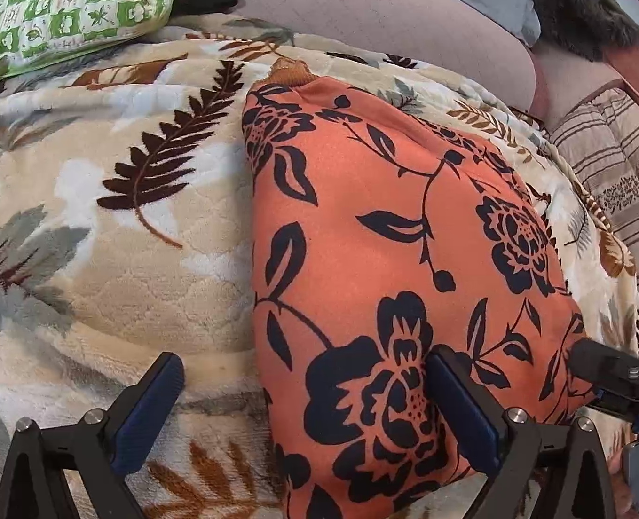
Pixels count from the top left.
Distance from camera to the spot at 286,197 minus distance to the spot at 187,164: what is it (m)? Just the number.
-0.064
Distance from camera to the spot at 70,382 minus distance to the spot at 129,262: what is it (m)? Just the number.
-0.043
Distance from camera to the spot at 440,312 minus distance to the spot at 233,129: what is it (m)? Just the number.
-0.097
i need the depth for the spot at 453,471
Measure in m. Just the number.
0.079
